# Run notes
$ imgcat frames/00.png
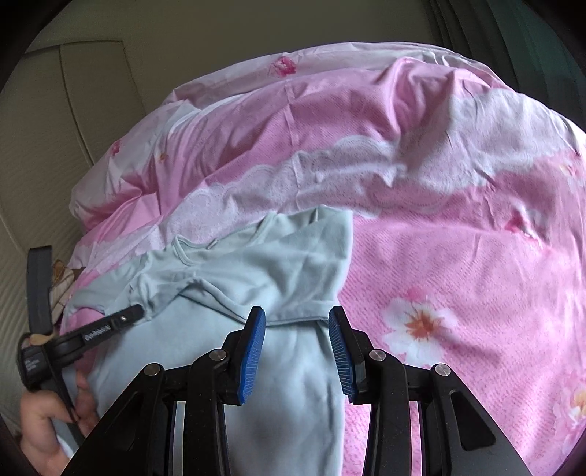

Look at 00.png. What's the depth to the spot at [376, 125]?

Along the camera's viewing axis, the spot at [376, 125] is 253 millimetres out.

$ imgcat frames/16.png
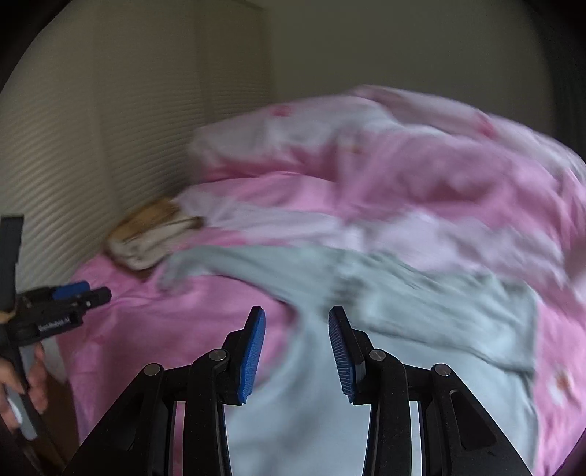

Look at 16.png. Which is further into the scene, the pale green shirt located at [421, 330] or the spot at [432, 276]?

Of the pair the pale green shirt located at [421, 330] and the spot at [432, 276], the one farther out is the spot at [432, 276].

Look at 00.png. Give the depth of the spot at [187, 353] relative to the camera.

Looking through the camera, the spot at [187, 353] is about 164 millimetres away.

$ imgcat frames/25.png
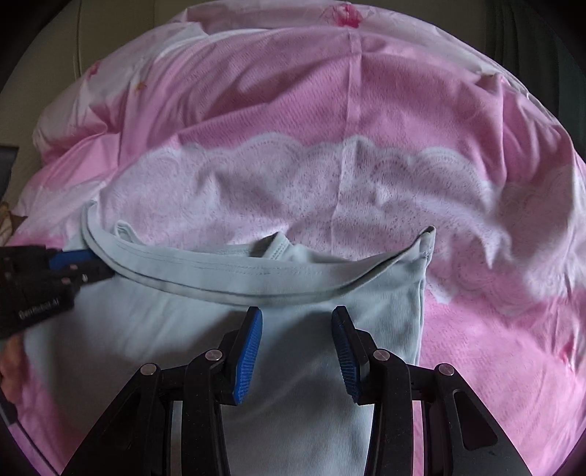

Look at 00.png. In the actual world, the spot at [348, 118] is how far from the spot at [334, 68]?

The distance of the spot at [348, 118] from the spot at [334, 68] is about 232 millimetres.

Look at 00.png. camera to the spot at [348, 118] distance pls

Along the camera's viewing axis, the spot at [348, 118] is 267 millimetres out.

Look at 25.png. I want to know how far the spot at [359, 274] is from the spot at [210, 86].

The distance separating the spot at [359, 274] and the spot at [210, 86] is roughly 279 millimetres.

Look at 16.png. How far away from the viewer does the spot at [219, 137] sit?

The distance from the camera to the spot at [219, 137] is 625 millimetres.

